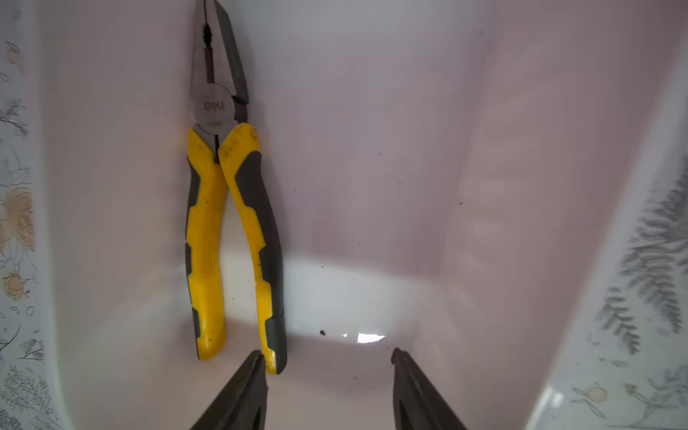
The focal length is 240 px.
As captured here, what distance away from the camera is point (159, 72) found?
10.4 centimetres

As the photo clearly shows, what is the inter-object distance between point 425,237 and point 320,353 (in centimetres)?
8.8

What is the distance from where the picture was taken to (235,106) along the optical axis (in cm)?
10.8

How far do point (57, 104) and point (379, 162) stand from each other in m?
0.121

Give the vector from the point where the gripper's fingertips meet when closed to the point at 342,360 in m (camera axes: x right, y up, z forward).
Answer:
(0.004, -0.025, 0.046)

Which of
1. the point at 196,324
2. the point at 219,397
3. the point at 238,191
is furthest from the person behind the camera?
the point at 196,324

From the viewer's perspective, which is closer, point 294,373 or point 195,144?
point 195,144

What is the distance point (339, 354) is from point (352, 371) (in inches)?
0.47

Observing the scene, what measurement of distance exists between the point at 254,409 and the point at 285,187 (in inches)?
3.53

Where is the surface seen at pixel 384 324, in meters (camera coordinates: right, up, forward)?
(0.027, -0.053, 0.134)

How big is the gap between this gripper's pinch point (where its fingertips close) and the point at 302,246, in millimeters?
57

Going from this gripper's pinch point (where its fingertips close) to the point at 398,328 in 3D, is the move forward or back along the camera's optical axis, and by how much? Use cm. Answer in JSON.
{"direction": "forward", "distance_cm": 3.8}

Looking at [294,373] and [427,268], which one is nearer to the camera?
[427,268]

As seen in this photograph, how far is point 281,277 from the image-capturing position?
0.126m

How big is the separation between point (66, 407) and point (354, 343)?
0.404 ft

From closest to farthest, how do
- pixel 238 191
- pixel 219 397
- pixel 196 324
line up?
pixel 219 397
pixel 238 191
pixel 196 324

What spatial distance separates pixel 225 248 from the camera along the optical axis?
140 millimetres

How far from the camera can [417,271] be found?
0.415 ft

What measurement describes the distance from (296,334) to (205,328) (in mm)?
51

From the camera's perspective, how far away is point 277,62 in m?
0.118

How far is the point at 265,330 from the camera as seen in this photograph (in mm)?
125

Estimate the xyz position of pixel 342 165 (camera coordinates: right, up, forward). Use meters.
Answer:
(0.003, 0.027, 0.122)

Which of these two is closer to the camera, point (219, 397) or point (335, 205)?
point (219, 397)

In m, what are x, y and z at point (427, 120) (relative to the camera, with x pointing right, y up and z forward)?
(0.043, 0.045, 0.114)

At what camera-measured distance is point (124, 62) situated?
9.4cm

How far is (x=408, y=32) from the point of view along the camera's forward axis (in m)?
0.108

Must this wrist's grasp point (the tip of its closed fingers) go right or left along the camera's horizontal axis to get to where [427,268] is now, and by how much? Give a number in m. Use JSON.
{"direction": "right", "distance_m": 0.048}
